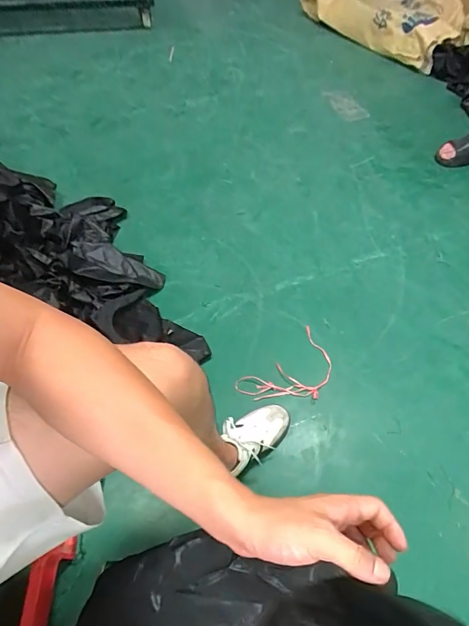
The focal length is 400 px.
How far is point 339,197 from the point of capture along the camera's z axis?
144.1 cm

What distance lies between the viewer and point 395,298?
3.754 ft

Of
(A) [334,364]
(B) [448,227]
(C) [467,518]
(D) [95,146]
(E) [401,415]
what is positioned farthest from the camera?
(D) [95,146]

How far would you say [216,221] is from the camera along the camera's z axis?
137.9 centimetres

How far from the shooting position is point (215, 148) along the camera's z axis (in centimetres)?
164.6

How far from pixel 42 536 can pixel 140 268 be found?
0.844 meters

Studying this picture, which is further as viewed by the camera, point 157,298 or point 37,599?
point 157,298

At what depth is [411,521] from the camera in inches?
30.62

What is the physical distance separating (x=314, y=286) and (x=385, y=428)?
0.482m

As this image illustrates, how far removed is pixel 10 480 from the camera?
408 millimetres

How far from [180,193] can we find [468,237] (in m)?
0.989

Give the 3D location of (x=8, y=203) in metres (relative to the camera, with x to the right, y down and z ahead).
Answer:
(-0.569, -0.264, 1.185)

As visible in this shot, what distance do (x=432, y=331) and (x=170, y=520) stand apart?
0.852m

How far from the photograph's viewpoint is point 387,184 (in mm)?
1479

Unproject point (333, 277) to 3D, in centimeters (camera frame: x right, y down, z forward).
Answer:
(31.3, -10.1, 121.9)

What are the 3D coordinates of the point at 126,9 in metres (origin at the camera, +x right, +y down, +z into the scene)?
(-0.478, -1.403, 2.255)

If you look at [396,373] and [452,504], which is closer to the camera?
[452,504]

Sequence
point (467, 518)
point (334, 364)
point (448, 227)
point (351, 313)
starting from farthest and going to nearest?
1. point (448, 227)
2. point (351, 313)
3. point (334, 364)
4. point (467, 518)

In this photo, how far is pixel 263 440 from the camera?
0.832 meters

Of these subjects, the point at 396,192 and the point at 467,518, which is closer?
the point at 467,518

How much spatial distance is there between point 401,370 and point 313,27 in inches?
79.59

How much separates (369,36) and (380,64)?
0.405 ft

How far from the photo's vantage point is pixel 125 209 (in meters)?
1.396
